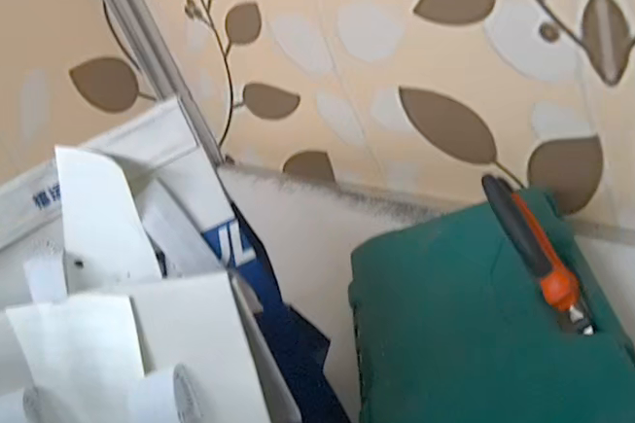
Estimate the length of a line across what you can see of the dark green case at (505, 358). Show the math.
Actual span ≈ 18.9 cm
Opposite edges: (362, 404), (619, 322)
Span in pixels = √((619 − 362)² + (404 − 322)²) = 270 px
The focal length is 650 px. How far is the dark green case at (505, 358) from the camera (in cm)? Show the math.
Distance from the camera = focal length × actual span / span in pixels = 650 × 18.9 / 270 = 45.5 cm
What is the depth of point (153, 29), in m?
0.86
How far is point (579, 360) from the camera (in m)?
0.44
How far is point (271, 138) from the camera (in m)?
0.84
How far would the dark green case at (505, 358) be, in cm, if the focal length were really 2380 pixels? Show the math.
Distance from the camera = focal length × actual span / span in pixels = 2380 × 18.9 / 270 = 166.6 cm
